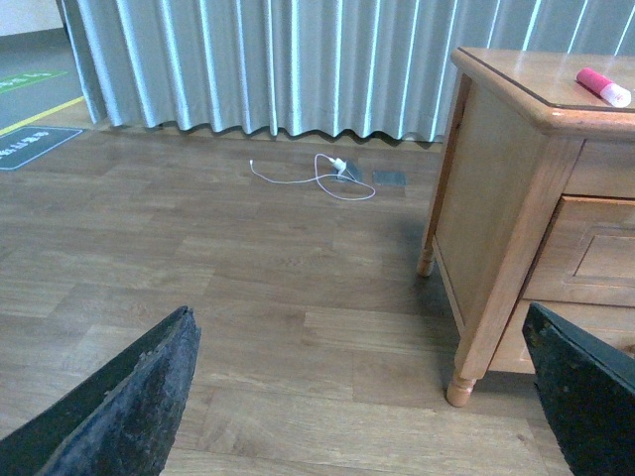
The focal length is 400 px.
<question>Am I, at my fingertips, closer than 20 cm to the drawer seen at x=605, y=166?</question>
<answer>no</answer>
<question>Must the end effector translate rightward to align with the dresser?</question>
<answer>yes</answer>
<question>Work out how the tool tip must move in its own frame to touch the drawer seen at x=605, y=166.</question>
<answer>right: 29.4 cm, down: 6.5 cm, forward: 31.9 cm</answer>
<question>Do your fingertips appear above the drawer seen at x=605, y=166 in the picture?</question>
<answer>no</answer>
